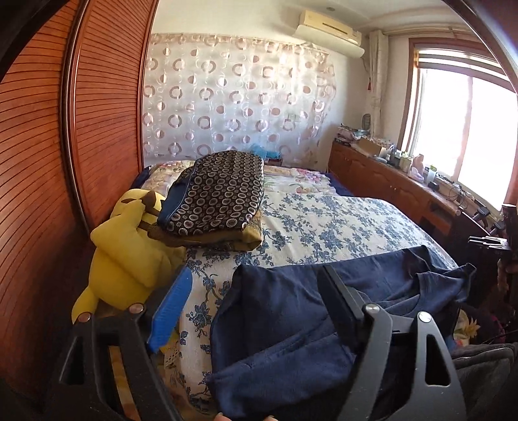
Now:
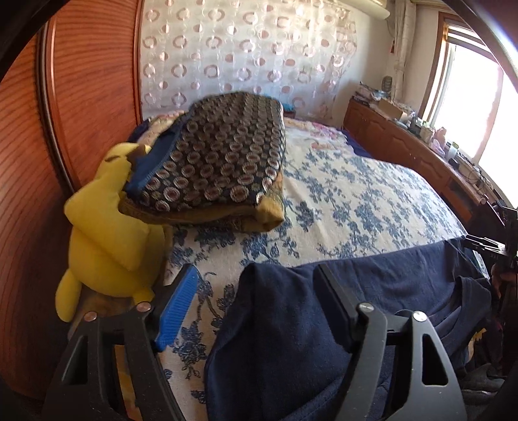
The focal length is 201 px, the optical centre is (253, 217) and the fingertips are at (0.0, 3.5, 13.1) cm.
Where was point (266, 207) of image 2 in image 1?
[248, 232]
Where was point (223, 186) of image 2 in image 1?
[221, 218]
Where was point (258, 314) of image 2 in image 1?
[244, 294]
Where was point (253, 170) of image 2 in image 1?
[240, 209]
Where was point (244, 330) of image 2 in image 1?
[236, 303]
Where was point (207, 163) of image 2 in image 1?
[210, 205]
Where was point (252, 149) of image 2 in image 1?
[239, 195]
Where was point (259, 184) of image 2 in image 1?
[244, 217]
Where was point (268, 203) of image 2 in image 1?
[250, 229]
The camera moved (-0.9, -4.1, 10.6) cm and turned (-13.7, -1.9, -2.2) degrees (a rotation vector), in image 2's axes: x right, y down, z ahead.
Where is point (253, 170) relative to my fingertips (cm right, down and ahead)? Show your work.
In image 1: (240, 209)
Lens distortion: small
With the camera's turn undone = (240, 209) rotated by (13.7, 1.9, 2.2) degrees = (248, 159)
Parallax in y = 159 − 170 = -11 px
Pixels from centre = 159 − 217 = -58 px
Depth = (focal length × move down − pixels from centre × move ahead) ÷ parallax = (201 × (-4.1) − (-58) × 10.6) ÷ (-11) = (-824.1 − (-614.8)) ÷ (-11) = -209.3 ÷ (-11) = 19.0 cm
Right of the camera ≈ 0.0 cm
Down from the camera ≈ -4.6 cm
From the fingertips = (right, down, depth) − fingertips = (0.0, -4.6, 19.0) − (0.0, 3.5, 13.1) = (0.0, -8.1, 5.9) cm
Between the fingers? no
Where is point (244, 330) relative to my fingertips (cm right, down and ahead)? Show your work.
In image 1: (236, 303)
Lens distortion: large, but it mostly cancels out here
With the camera's turn undone = (236, 303) rotated by (13.7, 1.9, 2.2) degrees = (241, 250)
Parallax in y = 250 − 330 = -80 px
Pixels from centre = 250 − 217 = 33 px
Depth = (focal length × move down − pixels from centre × move ahead) ÷ parallax = (201 × (-4.1) − 33 × 10.6) ÷ (-80) = (-824.1 − 349.8) ÷ (-80) = -1173.9 ÷ (-80) = 14.7 cm
Right of the camera ≈ -0.8 cm
Down from the camera ≈ 9.3 cm
From the fingertips = (right, down, depth) − fingertips = (-0.8, 9.3, 14.7) − (0.0, 3.5, 13.1) = (-0.8, 5.8, 1.6) cm
Between the fingers? no
